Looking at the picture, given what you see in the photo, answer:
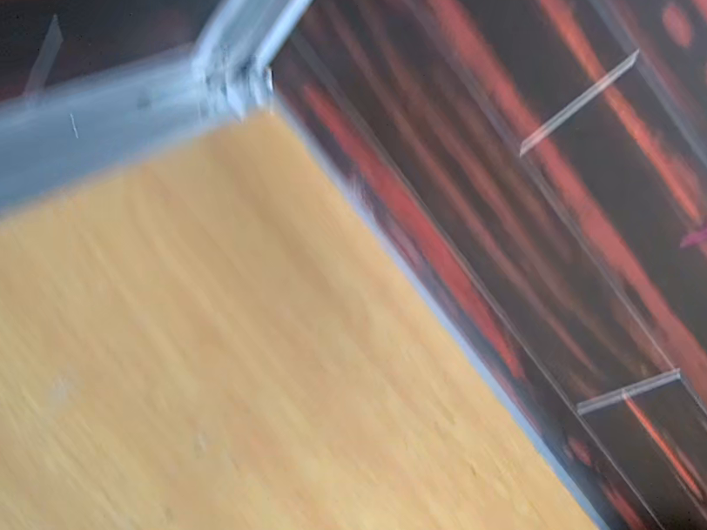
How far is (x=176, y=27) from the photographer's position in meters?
0.516

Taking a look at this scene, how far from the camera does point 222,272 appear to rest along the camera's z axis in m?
0.440

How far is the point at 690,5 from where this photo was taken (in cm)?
37.1

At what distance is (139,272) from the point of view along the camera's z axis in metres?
0.401

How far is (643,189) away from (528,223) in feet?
0.319

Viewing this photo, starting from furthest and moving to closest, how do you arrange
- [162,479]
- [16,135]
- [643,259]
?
1. [643,259]
2. [16,135]
3. [162,479]

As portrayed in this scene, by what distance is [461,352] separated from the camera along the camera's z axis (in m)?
0.561

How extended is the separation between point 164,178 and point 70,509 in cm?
22.1

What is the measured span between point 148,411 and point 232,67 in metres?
0.323

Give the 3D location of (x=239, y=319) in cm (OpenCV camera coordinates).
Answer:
(-7.9, 3.8, 43.0)

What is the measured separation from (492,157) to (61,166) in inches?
12.69

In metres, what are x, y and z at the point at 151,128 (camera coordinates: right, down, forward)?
(-0.152, -0.097, 0.468)

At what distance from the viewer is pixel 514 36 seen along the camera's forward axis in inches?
17.39

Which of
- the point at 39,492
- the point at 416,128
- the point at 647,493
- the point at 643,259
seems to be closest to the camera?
the point at 39,492

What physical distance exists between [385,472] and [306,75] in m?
0.342

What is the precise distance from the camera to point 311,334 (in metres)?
0.463

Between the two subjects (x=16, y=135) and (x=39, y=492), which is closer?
(x=39, y=492)

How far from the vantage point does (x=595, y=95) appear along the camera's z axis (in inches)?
16.70

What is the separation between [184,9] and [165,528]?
1.234 ft

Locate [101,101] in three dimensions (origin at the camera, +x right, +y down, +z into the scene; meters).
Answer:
(-0.191, -0.117, 0.471)

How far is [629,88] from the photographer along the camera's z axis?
0.410m

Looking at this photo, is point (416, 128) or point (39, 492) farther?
point (416, 128)
